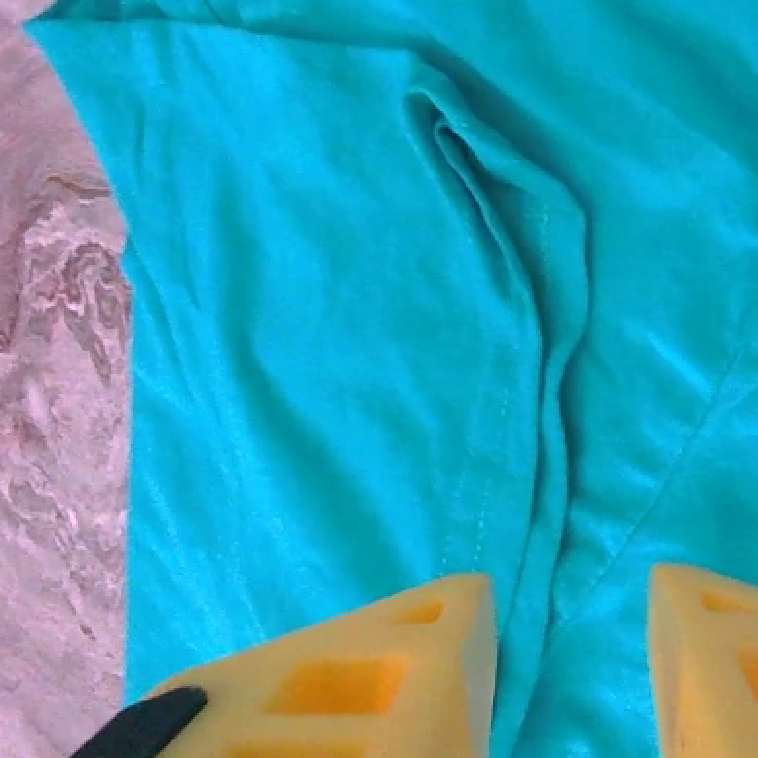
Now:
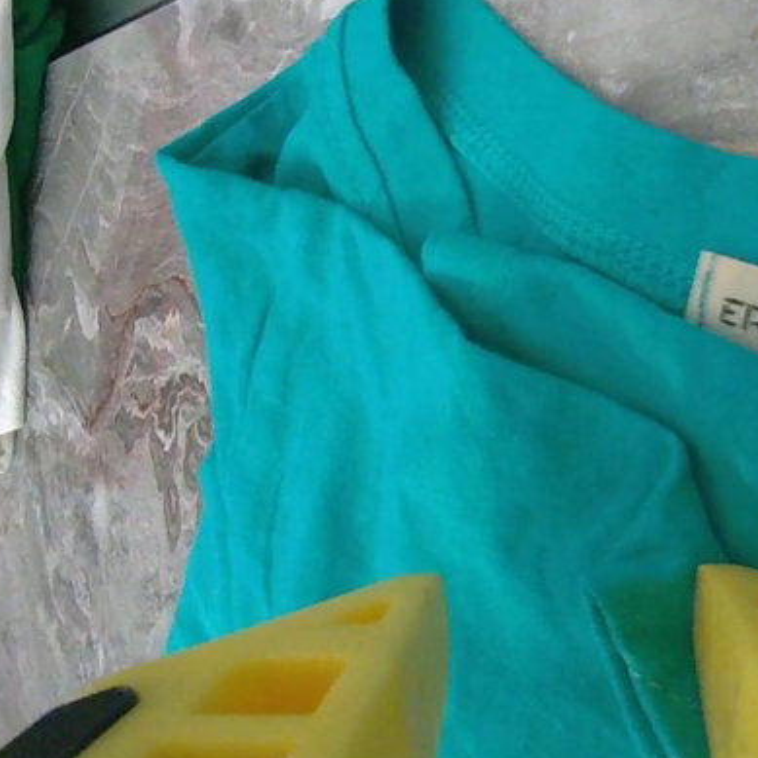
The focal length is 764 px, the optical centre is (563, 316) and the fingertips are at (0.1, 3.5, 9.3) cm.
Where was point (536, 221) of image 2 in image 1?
out of view
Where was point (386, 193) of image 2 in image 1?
[205, 3]
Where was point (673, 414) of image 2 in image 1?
[403, 33]
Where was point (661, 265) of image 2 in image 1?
out of view
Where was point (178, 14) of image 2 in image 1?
out of view
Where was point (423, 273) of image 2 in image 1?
[243, 26]
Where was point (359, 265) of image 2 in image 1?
[199, 54]
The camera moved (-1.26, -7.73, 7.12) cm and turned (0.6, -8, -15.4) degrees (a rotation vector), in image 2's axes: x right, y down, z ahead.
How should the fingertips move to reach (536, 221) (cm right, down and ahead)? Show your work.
Match in image 1: out of view, so can't triangulate
Estimated depth ≈ 11.7 cm
Right of the camera = (x - centre x) · depth / focal length = (536 - 563) · 11.7 / 764 = -0.4 cm
Down from the camera = (y - centre y) · depth / focal length = (221 - 316) · 11.7 / 764 = -1.5 cm
Offset = (right, down, depth) - fingertips = (-0.4, -1.5, 11.7) - (0.1, 3.5, 9.3) = (-0.5, -5.0, 2.4) cm
Between the fingers? no
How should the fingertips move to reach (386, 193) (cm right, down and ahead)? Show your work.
Match in image 1: (205, 3)
Lens distortion: small
Corrected for the turn = (205, 3) rotated by (-0.6, 8, 15.4) degrees = (416, -40)
Disparity in y = -40 - 193 = -233 px
Pixels from centre = -40 - 316 = -356 px
Depth = (focal length · move down - pixels from centre · move ahead) / disparity = (764 · (-7.73) - (-356) · 7.12) / (-233) = (-5905.72 - (-2534.72)) / (-233) = -3371 / (-233) = 14.5 cm
Right of the camera = (x - centre x) · depth / focal length = (386 - 563) · 14.5 / 764 = -3.4 cm
Down from the camera = (y - centre y) · depth / focal length = (193 - 316) · 14.5 / 764 = -2.3 cm
Offset = (right, down, depth) - fingertips = (-3.4, -2.3, 14.5) - (0.1, 3.5, 9.3) = (-3.5, -5.8, 5.2) cm
Between the fingers? no
